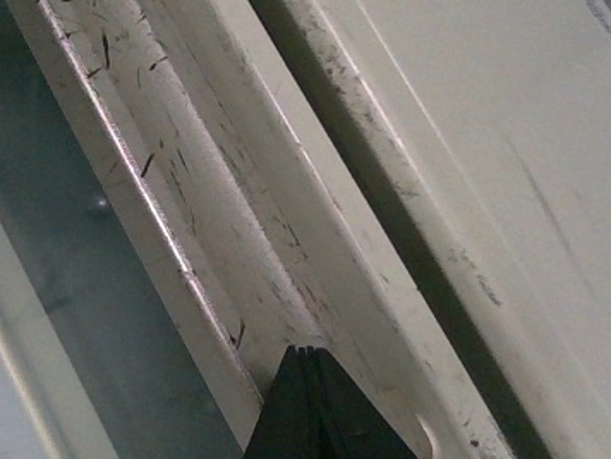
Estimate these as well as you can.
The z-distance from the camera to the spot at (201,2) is 108mm.
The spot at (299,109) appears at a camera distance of 108mm.
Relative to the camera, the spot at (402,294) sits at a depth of 106mm.
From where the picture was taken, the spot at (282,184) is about 108mm away.
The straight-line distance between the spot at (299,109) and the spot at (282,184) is 12mm.
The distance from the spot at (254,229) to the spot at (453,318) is 36mm.
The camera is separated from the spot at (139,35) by 108mm.
